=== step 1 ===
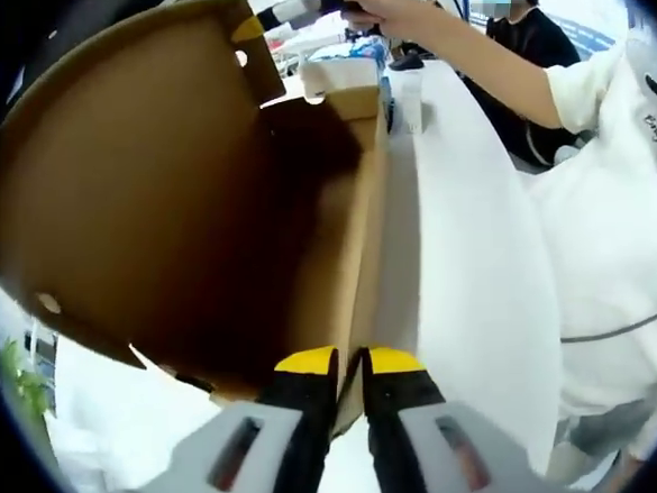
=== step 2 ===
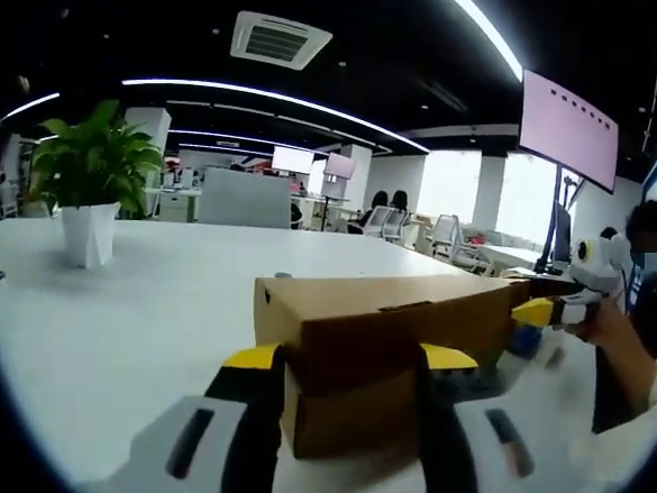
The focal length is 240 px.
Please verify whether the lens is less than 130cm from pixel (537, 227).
No
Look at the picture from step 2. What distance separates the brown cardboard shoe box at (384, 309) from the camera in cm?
11.4cm
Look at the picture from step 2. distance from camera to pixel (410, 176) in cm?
537.1cm
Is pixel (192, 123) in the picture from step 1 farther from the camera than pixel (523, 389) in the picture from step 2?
No
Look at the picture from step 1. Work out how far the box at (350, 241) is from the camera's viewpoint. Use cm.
21.0cm
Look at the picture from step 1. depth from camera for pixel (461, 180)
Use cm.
22.8cm
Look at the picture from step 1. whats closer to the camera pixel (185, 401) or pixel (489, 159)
Pixel (185, 401)
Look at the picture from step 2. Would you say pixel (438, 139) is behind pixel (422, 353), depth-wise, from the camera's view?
Yes
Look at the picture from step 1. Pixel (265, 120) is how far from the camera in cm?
25.2cm
